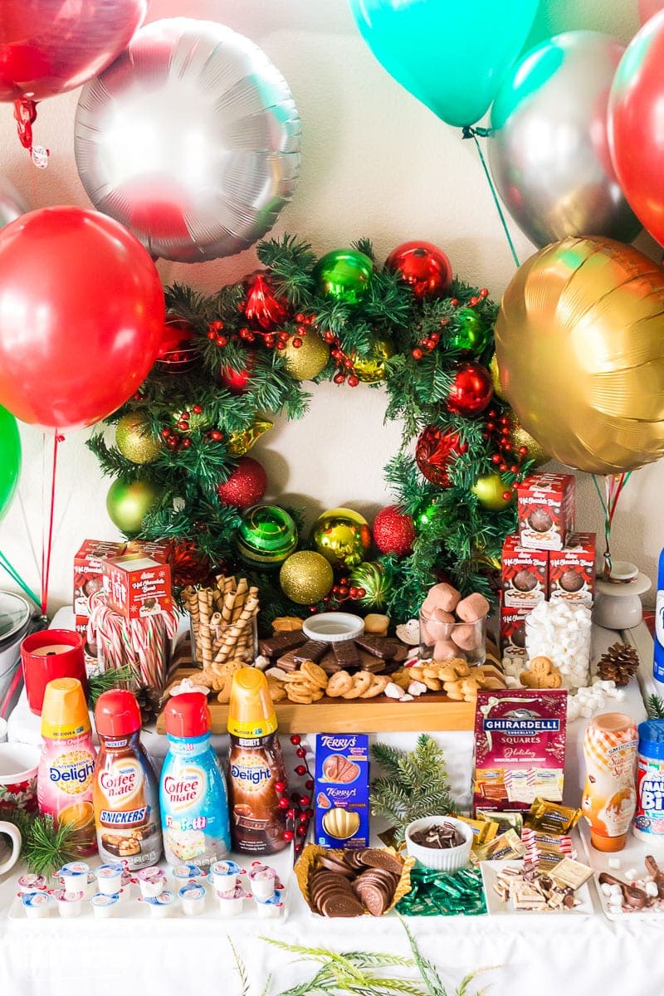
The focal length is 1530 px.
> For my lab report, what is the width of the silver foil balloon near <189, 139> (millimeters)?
334 millimeters
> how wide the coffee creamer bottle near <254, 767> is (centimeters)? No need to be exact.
Looks like 8 centimeters.
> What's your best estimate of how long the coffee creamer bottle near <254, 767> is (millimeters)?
close to 260 millimeters
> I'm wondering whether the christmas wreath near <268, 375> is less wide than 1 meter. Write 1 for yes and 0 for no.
1
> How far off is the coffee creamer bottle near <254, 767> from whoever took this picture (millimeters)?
Maybe 2139 millimeters.
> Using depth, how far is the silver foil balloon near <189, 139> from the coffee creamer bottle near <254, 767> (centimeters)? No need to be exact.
Straight line: 87 centimeters.
